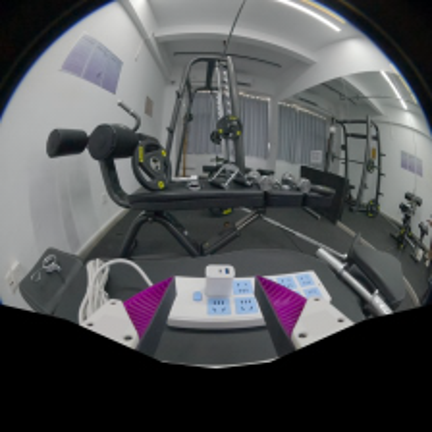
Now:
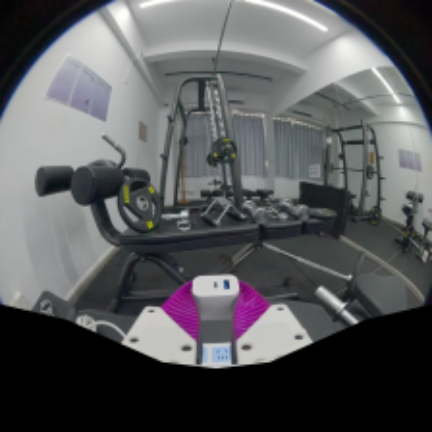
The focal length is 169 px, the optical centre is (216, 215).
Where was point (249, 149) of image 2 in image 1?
[253, 130]
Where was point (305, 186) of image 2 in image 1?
[306, 170]
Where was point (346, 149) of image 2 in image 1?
[348, 141]
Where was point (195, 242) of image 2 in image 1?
[204, 201]
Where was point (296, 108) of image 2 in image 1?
[302, 96]
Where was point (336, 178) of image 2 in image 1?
[337, 167]
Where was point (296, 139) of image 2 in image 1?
[299, 125]
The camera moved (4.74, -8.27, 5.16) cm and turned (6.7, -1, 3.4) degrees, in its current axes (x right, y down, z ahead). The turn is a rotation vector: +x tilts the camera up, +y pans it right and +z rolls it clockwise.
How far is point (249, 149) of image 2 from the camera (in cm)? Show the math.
Match in image 1: (253, 130)
Lens distortion: too large to triangulate
Estimated depth ≈ 423.2 cm
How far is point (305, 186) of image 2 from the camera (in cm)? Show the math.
Match in image 1: (306, 170)
Lens distortion: too large to triangulate
Estimated depth ≈ 271.0 cm
